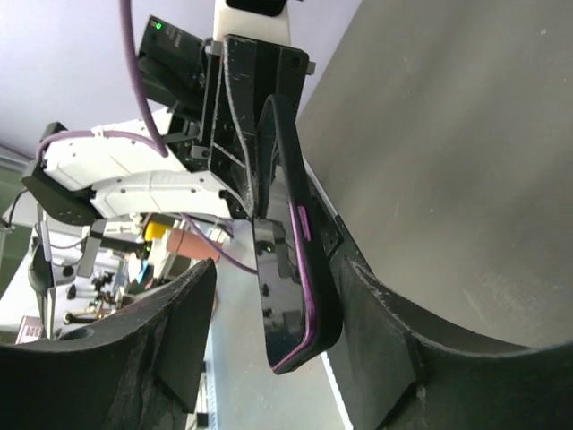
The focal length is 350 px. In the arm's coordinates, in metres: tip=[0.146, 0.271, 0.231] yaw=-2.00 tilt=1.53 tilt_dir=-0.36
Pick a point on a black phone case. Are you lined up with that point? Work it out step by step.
Black phone case: at (279, 109)
Where the gripper would land if lowered straight down: (294, 270)
Error right in the picture ≈ 0.002 m
Error up in the picture ≈ 0.101 m
Picture right, in the arm's axes = (cos(yaw), sin(yaw)) = (cos(-2.00), sin(-2.00)) = (-0.416, -0.909)
Picture up, in the arm's axes = (-sin(yaw), cos(yaw)) = (0.909, -0.416)
Move = error right · picture right + error up · picture up = 0.002 · (-0.416, -0.909) + 0.101 · (0.909, -0.416) = (0.091, -0.044) m
Target = tip + move = (0.146, 0.271) + (0.091, -0.044) = (0.237, 0.227) m
Length of the move = √(0.091² + (-0.044)²) = 0.101 m
Lined up (within 0.02 m)? 0.101 ≥ 0.02, so no
